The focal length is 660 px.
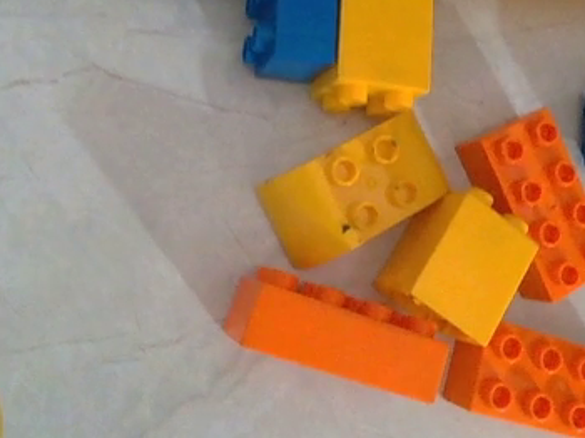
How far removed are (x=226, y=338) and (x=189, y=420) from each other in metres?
0.03

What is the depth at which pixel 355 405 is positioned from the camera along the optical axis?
0.758ft

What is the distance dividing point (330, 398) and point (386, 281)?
44 millimetres

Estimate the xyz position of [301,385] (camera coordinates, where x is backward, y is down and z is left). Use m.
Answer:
(-0.226, 0.055, -0.003)

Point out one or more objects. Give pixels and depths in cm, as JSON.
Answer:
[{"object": "long orange brick", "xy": [336, 335], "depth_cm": 19.8}]

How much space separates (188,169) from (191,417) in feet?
0.26

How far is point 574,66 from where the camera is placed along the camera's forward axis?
25.8cm

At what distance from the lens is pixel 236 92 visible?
0.22m

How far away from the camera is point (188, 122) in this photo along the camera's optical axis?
0.717 ft

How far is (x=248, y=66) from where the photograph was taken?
0.22m

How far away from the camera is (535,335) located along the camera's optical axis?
0.751 ft

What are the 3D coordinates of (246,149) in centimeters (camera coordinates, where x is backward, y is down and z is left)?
(-22.3, -2.4, 1.5)

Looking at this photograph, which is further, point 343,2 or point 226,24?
point 226,24

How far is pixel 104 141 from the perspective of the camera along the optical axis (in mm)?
212

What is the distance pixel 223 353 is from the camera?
0.721 feet

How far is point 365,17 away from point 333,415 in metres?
0.13
